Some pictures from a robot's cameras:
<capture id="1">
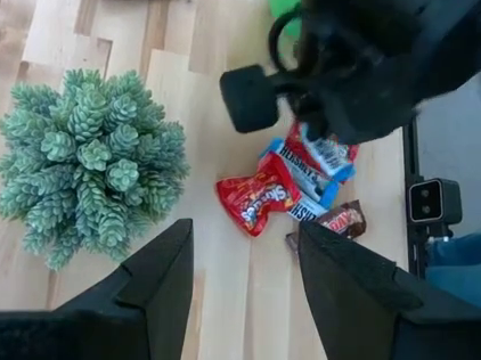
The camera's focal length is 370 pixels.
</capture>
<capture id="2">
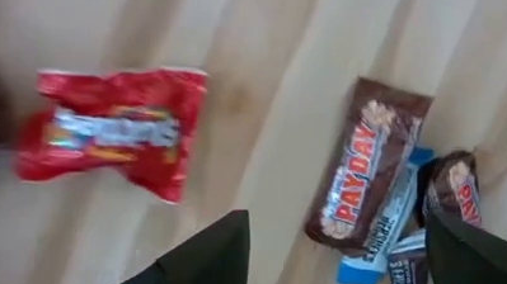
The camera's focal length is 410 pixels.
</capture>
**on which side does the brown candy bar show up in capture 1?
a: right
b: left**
a

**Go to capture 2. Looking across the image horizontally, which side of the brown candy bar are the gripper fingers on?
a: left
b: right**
a

